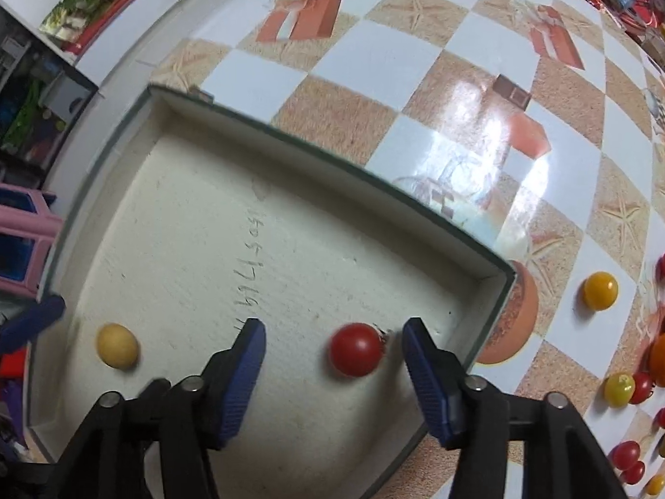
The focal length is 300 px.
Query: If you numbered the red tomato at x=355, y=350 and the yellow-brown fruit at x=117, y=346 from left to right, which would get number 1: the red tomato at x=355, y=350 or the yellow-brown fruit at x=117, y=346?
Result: the yellow-brown fruit
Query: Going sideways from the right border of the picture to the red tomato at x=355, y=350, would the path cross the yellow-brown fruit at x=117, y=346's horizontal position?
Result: no
